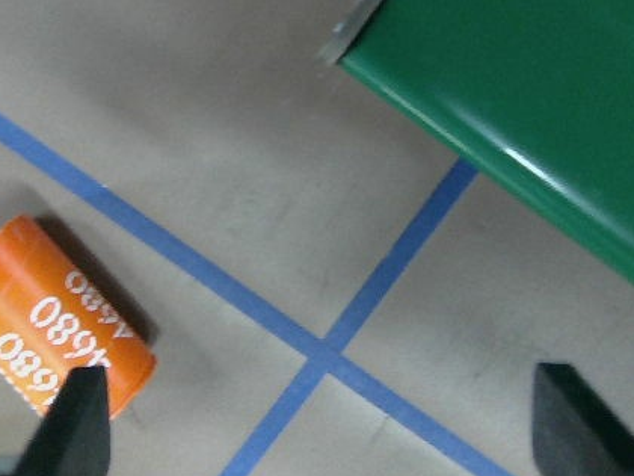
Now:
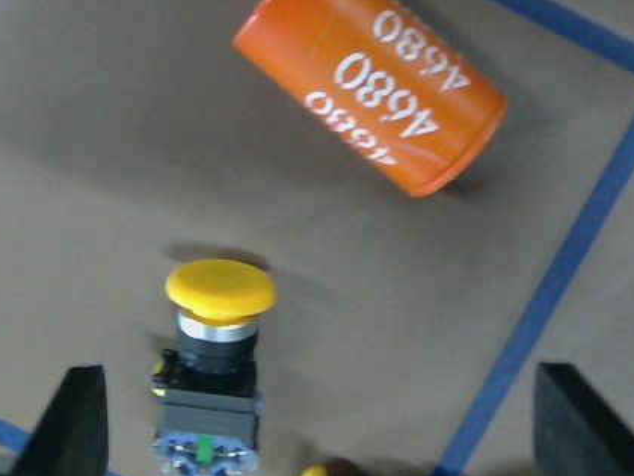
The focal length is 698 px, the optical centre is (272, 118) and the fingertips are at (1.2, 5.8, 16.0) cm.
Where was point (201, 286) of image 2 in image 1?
out of view
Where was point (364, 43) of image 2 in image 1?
[18, 327]
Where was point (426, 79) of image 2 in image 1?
[69, 361]
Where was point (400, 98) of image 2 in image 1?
[44, 375]
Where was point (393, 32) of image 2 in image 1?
[48, 318]
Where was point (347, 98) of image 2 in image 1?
[4, 365]
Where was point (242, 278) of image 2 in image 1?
out of view
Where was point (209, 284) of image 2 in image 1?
out of view
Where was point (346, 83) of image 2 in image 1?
[2, 354]
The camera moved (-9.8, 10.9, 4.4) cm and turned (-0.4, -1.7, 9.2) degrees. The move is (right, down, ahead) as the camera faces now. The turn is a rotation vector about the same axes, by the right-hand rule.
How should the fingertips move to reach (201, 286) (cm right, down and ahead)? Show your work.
In image 1: out of view, so can't triangulate
Estimated depth ≈ 23.8 cm
Right of the camera = (x - centre x) · depth / focal length = (201 - 272) · 23.8 / 698 = -2.4 cm
Down from the camera = (y - centre y) · depth / focal length = (286 - 118) · 23.8 / 698 = 5.7 cm
From the fingertips = (right, down, depth) - fingertips = (-2.4, 5.7, 23.8) - (1.2, 5.8, 16.0) = (-3.6, -0.1, 7.8) cm
Would closing now pinch that exact spot? no
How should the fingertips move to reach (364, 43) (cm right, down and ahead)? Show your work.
In image 1: (18, 327)
Lens distortion: small
Corrected for the turn = (18, 327) rotated by (0.4, 1.7, -9.2) degrees = (77, 356)
Parallax in y = 356 - 43 = 313 px
Pixels from centre = 356 - 118 = 238 px
Depth = (focal length · move down - pixels from centre · move ahead) / parallax = (698 · 10.9 - 238 · 4.4) / 313 = (7608.2 - 1047.2) / 313 = 6561 / 313 = 21.0 cm
Right of the camera = (x - centre x) · depth / focal length = (364 - 272) · 21.0 / 698 = 2.8 cm
Down from the camera = (y - centre y) · depth / focal length = (43 - 118) · 21.0 / 698 = -2.3 cm
From the fingertips = (right, down, depth) - fingertips = (2.8, -2.3, 21.0) - (1.2, 5.8, 16.0) = (1.6, -8.1, 5.0) cm
Would closing now pinch that exact spot? no
